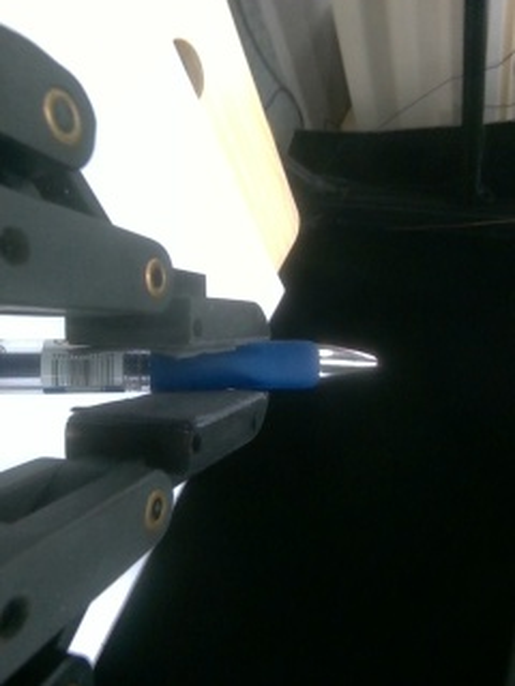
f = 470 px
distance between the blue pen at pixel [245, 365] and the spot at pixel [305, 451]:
78.9 cm.
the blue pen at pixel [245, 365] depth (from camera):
10.9 cm.
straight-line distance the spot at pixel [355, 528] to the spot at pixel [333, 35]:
190.6 cm.
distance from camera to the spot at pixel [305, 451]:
86.8 cm.
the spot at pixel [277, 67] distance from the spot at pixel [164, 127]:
150.4 cm.
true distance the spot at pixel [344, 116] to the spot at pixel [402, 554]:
192.4 cm.
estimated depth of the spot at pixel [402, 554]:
73.0 cm.
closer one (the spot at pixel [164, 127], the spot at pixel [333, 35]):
The spot at pixel [164, 127].
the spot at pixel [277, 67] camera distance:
158.6 cm.
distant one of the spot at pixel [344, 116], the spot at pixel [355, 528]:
The spot at pixel [344, 116].
